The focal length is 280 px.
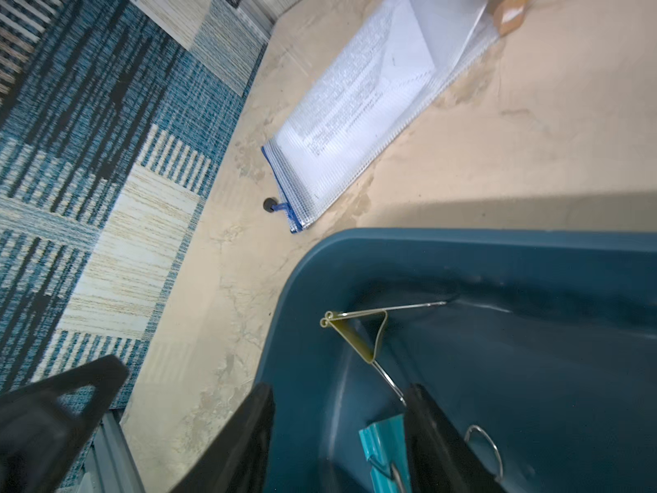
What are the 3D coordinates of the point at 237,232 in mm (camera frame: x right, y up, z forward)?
(-119, 18, 369)

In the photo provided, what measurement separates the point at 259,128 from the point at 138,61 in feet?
0.733

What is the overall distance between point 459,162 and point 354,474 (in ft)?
0.653

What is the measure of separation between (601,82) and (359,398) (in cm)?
22.4

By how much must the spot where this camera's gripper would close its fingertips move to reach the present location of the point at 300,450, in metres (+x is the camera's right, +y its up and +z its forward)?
(-0.020, -0.064, 0.071)

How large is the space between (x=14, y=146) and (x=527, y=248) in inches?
22.07

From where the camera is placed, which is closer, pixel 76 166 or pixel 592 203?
pixel 592 203

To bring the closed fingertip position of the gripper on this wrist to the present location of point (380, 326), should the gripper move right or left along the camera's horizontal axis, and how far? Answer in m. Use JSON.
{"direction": "right", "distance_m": 0.030}

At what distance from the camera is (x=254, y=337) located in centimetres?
27.5

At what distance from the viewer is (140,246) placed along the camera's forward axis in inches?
18.61

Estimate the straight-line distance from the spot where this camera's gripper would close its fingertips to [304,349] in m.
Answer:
0.078

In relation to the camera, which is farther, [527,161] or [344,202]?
[344,202]

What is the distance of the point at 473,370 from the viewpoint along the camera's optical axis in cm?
14.4

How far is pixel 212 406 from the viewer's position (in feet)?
0.936

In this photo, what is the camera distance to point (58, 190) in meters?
0.401

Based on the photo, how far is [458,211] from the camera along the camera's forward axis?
0.180 m

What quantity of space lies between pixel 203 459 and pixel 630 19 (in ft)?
0.900

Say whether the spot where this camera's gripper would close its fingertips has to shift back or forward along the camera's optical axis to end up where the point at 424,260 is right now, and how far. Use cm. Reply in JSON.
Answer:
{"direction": "forward", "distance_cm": 4.1}

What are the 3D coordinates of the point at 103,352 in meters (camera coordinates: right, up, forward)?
(-0.354, -0.155, 0.451)

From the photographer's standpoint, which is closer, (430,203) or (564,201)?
(564,201)

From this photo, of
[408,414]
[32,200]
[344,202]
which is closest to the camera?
[408,414]

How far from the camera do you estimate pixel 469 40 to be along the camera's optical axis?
21.4cm

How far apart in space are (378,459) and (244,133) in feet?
1.487

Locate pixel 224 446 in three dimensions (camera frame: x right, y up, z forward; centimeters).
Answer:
(-2.5, -4.5, 6.9)

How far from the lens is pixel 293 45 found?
45.2 cm

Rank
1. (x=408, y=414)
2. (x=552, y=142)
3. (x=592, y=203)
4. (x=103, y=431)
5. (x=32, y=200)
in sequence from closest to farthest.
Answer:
(x=408, y=414)
(x=592, y=203)
(x=552, y=142)
(x=32, y=200)
(x=103, y=431)

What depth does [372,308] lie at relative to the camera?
0.620ft
